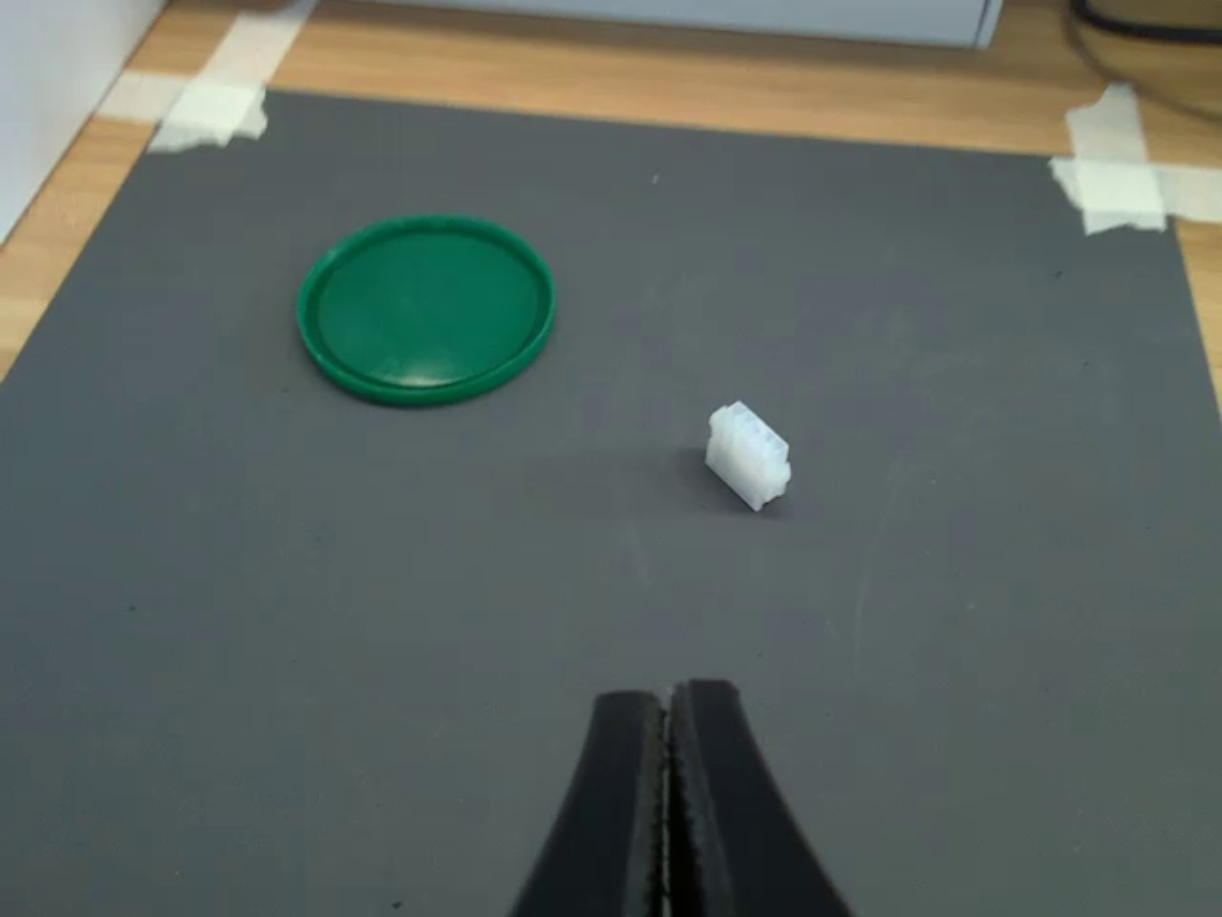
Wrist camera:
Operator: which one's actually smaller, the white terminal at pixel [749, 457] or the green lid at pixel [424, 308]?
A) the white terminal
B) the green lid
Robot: A
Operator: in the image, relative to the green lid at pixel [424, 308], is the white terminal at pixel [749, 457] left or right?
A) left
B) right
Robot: B
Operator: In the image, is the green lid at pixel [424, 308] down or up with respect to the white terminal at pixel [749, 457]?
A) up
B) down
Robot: A
